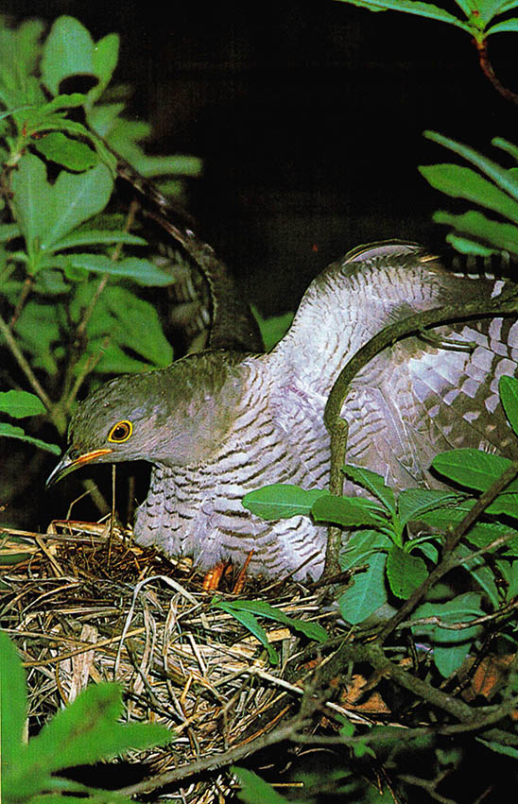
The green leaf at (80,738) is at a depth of 271 mm.
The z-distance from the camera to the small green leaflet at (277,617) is 396 mm.
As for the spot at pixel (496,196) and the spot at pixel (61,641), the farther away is the spot at pixel (61,641).
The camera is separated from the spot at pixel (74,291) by 533 mm.
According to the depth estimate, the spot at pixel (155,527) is 489 mm from the camera.
